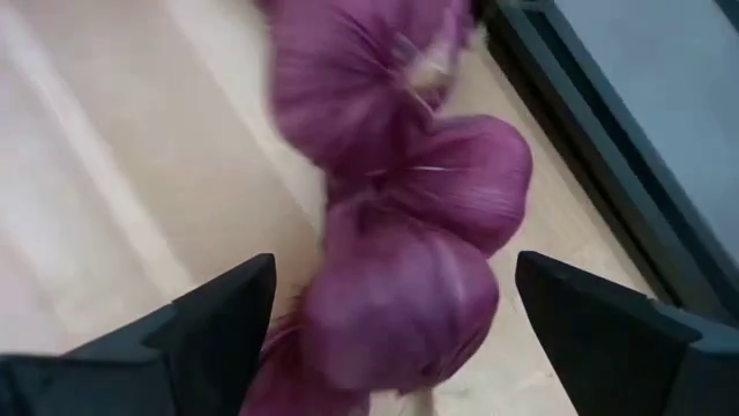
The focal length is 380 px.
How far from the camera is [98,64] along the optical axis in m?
0.142

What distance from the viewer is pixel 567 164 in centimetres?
15.4

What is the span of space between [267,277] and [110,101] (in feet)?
0.339

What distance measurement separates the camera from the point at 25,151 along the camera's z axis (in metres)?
0.137

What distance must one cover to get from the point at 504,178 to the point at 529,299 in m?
0.035

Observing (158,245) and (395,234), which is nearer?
(395,234)

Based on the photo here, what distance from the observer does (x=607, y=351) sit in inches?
2.93

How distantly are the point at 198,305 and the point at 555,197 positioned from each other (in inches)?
5.45

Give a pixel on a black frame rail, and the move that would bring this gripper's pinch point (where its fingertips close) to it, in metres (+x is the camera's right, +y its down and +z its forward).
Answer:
(625,173), offset (0.088, -0.032, 0.033)

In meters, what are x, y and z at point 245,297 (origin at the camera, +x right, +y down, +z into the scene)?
(-0.027, 0.020, 0.082)

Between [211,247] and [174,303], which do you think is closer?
[174,303]

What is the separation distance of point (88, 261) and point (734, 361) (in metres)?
0.176

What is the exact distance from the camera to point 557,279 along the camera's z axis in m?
0.090

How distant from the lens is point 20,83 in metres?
0.139

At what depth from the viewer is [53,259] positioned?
5.31 inches

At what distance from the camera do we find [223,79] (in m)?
0.145

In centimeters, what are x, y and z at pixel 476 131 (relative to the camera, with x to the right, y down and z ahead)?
(2.9, -2.0, 9.9)

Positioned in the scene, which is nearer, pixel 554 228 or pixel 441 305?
pixel 441 305

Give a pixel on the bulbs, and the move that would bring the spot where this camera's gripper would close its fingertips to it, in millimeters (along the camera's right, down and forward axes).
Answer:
(403, 288), offset (-2, 0, -24)
